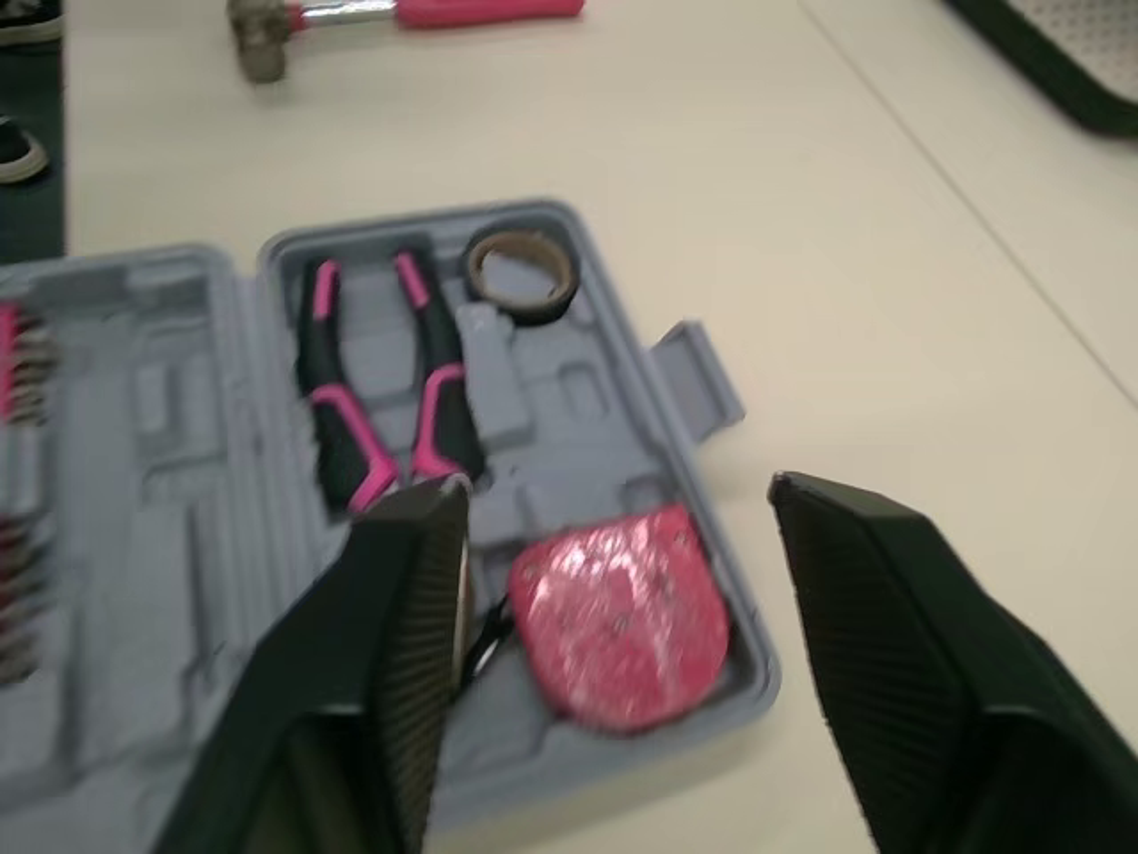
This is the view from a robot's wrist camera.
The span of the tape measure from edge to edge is 0.060 meters.
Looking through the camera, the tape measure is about 0.199 meters away.
